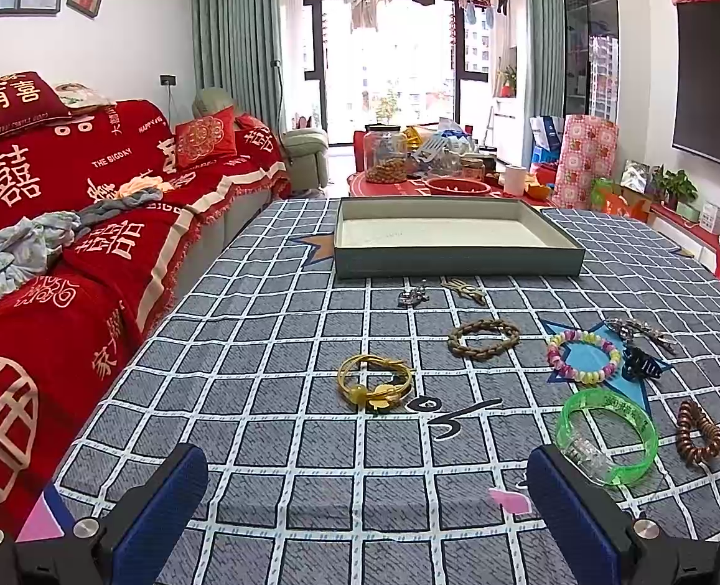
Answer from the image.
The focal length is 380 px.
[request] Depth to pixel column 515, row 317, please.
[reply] Somewhere near 33.6 centimeters.
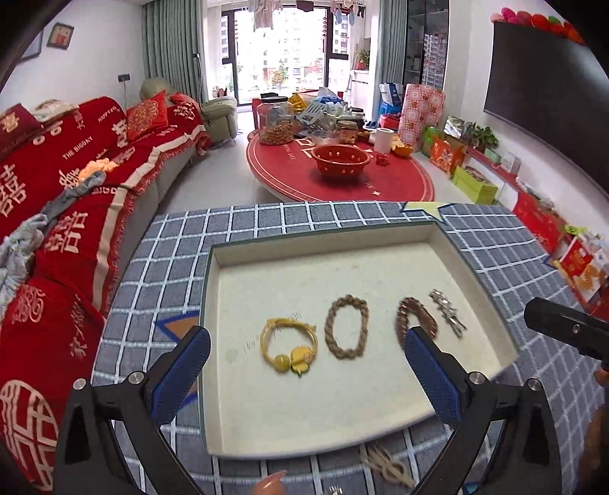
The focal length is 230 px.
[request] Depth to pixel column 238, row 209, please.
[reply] Somewhere near 35.6 centimeters.
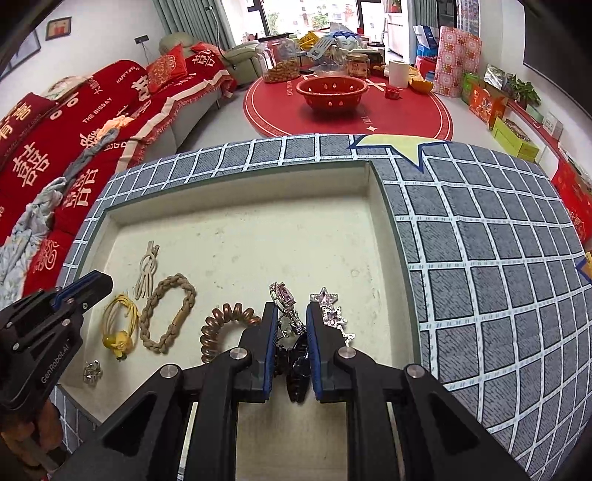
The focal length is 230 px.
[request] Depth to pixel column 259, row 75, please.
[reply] Somewhere near 173.9 centimeters.
